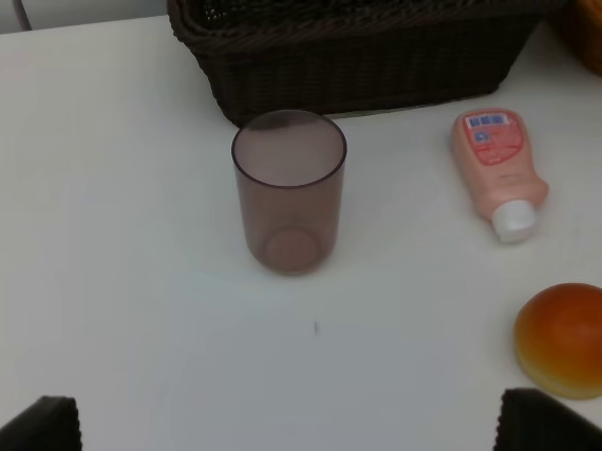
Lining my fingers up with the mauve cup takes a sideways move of 1.1 centimetres right.
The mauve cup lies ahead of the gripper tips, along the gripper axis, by 30.1 centimetres.
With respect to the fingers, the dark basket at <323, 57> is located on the right.
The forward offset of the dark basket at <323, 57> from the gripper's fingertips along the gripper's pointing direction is 38.6 centimetres.
